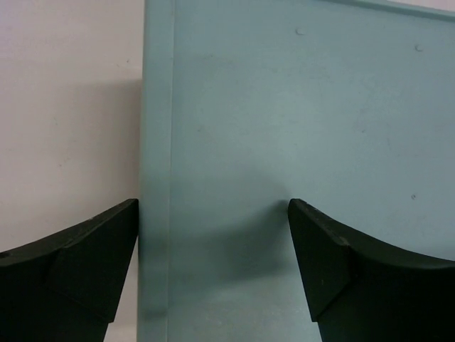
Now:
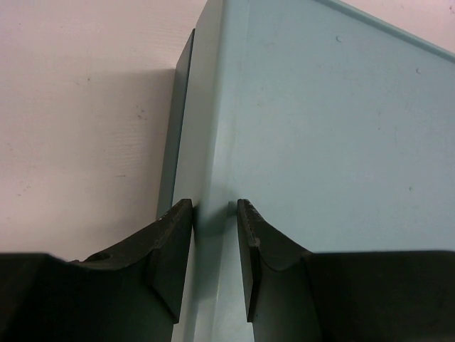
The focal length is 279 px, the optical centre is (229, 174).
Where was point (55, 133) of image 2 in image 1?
[96, 111]
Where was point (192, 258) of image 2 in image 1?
moved
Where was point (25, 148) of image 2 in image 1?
[69, 123]
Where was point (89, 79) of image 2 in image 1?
[129, 61]
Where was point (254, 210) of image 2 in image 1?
on the gripper
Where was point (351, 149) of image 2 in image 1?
[382, 138]
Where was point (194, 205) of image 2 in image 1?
moved
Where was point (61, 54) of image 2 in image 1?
[107, 37]
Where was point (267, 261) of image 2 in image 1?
on the gripper
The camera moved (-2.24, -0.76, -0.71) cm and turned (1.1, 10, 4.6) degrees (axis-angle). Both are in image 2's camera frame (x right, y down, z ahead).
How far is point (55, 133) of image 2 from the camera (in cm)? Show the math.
Match in image 1: (96, 111)
Lens distortion: small
Without the rotation = (96, 111) rotated by (-1.1, -10, -4.6) degrees = (26, 124)
Parallax in x = 26 - 55 = -29 px
Pixels from centre = 26 - 229 = -203 px
Depth = (focal length * move right - pixels from centre * move ahead) / parallax = (279 * (-2.24) - (-203) * (-0.71)) / (-29) = (-624.96 - 144.13) / (-29) = -769.09 / (-29) = 26.5 cm
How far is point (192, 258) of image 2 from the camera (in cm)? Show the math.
Match in image 1: it moved, so can't triangulate
Estimated depth ≈ 14.1 cm
